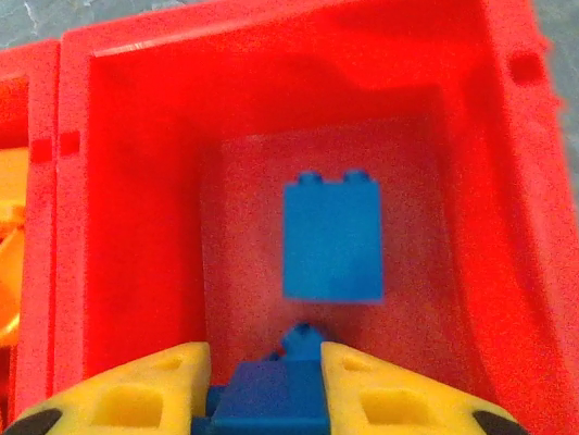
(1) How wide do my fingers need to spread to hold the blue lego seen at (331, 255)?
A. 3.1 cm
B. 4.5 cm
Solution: A.
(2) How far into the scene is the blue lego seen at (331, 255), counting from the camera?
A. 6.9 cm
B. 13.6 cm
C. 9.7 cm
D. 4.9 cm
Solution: B.
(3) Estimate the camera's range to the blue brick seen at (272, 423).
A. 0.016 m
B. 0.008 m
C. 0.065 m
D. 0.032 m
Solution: C.
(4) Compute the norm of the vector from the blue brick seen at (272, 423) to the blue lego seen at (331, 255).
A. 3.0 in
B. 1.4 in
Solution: A.
